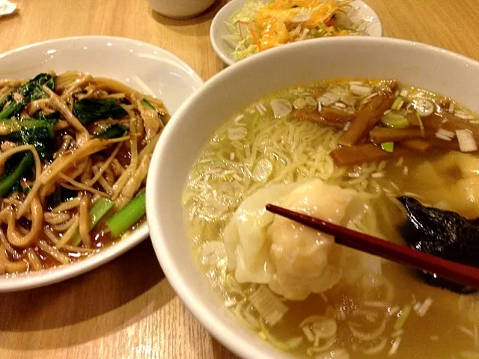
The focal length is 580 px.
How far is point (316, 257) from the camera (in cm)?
27.5
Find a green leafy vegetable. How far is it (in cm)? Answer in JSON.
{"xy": [97, 110], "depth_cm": 45.0}
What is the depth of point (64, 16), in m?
0.57
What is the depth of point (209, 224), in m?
0.33
